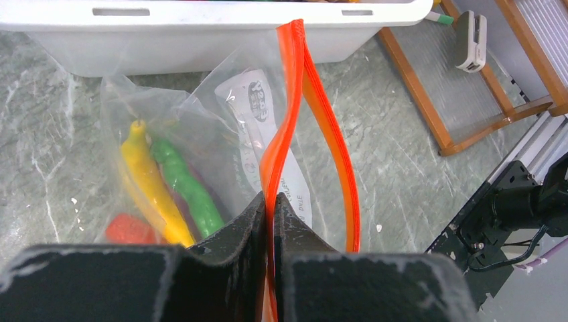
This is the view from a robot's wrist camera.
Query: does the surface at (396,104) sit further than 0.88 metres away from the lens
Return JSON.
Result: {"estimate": false}
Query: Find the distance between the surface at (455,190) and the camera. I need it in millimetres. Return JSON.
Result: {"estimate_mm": 454}
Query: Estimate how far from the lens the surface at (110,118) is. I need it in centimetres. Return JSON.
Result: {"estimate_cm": 32.4}
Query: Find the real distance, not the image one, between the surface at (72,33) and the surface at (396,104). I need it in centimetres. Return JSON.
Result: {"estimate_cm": 41.7}
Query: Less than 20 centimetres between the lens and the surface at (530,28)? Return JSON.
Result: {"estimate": false}
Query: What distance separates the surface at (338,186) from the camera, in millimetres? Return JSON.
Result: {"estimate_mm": 396}
